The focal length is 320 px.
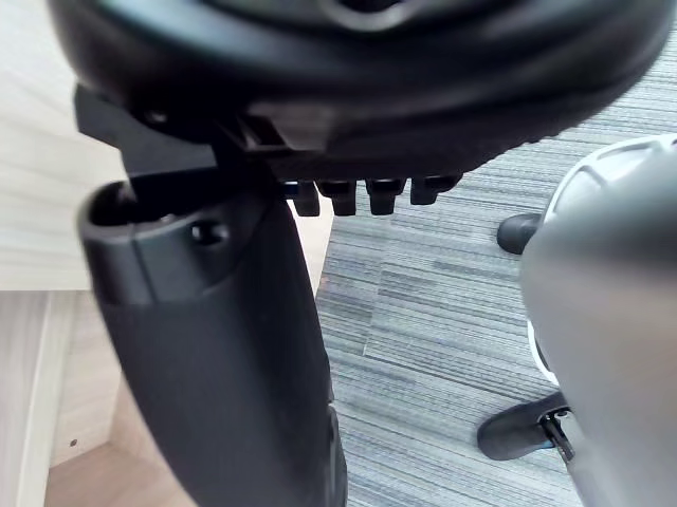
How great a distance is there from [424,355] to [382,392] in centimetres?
10.5

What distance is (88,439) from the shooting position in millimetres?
604

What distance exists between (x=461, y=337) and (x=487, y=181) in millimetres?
278

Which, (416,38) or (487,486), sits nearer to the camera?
(416,38)

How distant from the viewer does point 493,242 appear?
1.813 ft

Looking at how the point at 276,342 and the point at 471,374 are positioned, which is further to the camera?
the point at 471,374

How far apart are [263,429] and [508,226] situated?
552 millimetres

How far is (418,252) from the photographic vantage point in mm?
582

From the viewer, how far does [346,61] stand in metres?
0.044

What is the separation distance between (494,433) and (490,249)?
1.005 ft

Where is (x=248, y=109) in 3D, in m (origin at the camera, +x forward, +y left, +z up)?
(0.050, 0.015, 0.023)

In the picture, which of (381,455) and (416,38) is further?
(381,455)

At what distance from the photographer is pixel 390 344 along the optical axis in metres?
0.587

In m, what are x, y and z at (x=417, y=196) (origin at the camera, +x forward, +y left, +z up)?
(0.118, -0.027, 0.023)

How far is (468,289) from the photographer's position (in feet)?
1.834

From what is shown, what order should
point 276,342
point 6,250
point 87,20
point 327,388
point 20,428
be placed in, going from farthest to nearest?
point 20,428, point 6,250, point 327,388, point 276,342, point 87,20

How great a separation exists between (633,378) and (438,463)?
520 mm

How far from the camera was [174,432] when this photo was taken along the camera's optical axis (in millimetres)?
63

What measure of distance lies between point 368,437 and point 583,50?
2.146ft

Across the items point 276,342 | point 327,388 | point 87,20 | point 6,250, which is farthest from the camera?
point 6,250

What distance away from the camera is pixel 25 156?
14.2 centimetres

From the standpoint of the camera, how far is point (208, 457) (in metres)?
0.066

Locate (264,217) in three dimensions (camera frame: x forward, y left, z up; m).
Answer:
(0.063, 0.016, 0.008)
